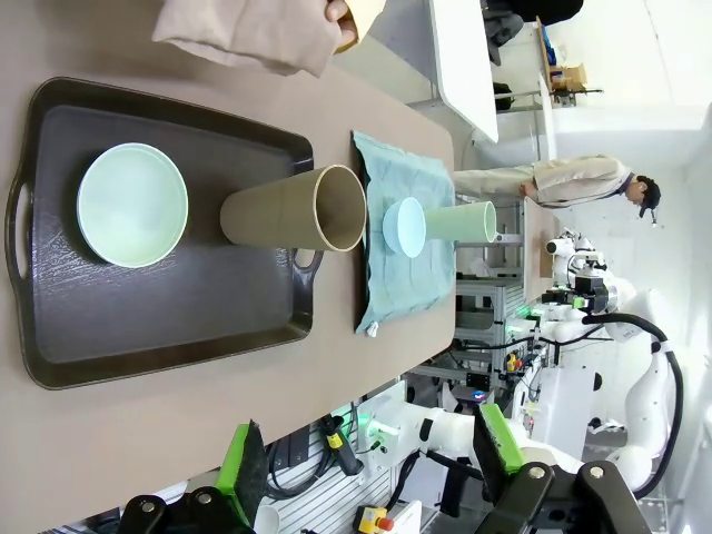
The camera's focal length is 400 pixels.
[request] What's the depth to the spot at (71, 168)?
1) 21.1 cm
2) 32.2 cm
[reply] 2)
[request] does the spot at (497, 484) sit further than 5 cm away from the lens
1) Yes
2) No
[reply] 1)
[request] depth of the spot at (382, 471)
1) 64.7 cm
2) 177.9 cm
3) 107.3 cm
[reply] 3)
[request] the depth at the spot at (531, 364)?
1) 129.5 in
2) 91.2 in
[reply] 2)
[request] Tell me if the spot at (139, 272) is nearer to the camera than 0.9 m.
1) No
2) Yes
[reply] 2)
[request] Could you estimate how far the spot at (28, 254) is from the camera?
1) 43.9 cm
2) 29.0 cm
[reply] 2)
